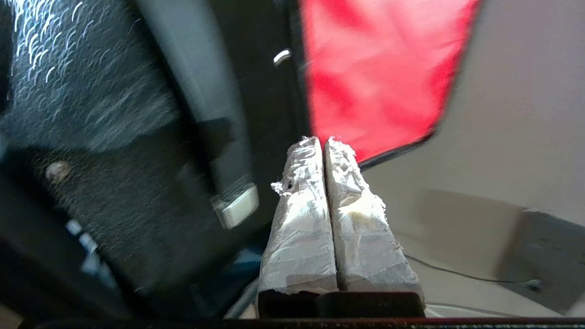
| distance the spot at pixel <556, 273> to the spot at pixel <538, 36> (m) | 0.32 |
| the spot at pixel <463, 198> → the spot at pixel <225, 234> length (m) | 0.36 |
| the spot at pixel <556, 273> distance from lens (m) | 0.39 |
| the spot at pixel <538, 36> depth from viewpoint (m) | 0.27 |
